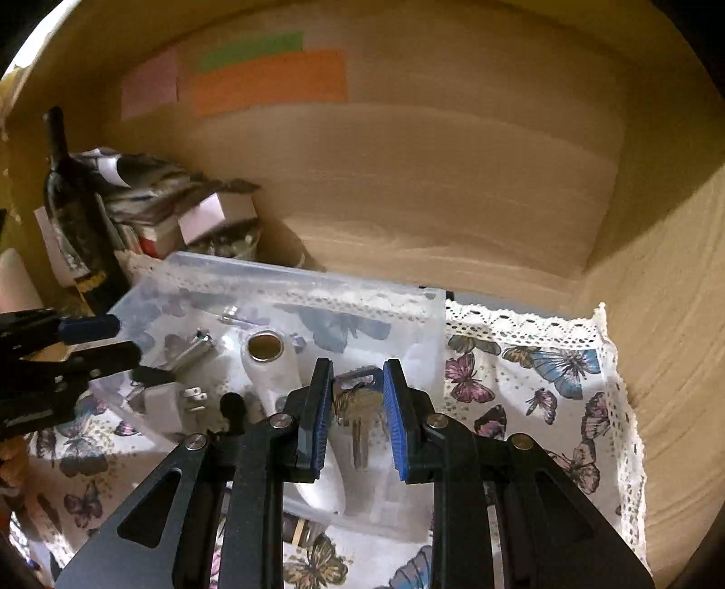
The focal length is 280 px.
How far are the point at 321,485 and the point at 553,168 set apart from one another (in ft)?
1.137

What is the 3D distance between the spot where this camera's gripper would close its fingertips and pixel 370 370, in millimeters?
103

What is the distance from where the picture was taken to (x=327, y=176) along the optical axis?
291 millimetres

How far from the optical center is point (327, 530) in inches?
5.10

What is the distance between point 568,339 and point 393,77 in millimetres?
321

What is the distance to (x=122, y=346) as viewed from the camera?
126mm

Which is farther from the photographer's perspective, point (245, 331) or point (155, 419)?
point (245, 331)

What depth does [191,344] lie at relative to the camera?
0.789 ft

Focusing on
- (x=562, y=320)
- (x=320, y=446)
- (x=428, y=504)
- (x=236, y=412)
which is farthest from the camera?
(x=562, y=320)

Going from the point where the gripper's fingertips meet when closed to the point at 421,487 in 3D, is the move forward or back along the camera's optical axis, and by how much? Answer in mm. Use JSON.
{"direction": "forward", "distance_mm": 24}

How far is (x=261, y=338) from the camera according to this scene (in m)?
0.203

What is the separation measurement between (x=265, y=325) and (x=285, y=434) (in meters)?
0.204

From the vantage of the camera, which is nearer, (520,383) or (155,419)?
(155,419)

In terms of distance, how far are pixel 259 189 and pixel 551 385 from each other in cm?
39.3

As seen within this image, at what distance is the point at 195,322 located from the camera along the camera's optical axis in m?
0.263

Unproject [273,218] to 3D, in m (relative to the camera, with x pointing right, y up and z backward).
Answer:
(-0.106, 0.106, -0.338)

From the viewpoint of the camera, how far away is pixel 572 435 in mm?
166

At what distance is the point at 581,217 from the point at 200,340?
1.381 feet

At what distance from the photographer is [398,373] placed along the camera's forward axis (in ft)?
0.349

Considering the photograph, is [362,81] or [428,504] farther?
[362,81]

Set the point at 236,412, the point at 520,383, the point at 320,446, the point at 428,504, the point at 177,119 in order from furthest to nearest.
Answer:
the point at 177,119 → the point at 520,383 → the point at 236,412 → the point at 428,504 → the point at 320,446

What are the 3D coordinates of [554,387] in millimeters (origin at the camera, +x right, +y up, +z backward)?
(189, -82, -207)

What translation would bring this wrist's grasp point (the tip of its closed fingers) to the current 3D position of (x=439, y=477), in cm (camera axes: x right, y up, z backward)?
(2.1, -1.0, 6.9)

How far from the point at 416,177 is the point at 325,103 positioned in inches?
4.94

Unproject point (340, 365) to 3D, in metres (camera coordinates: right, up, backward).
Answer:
(-0.012, -0.055, -0.233)

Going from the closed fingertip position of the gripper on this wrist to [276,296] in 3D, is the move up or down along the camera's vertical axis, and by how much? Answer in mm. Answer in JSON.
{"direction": "up", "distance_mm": 40}

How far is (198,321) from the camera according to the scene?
265mm
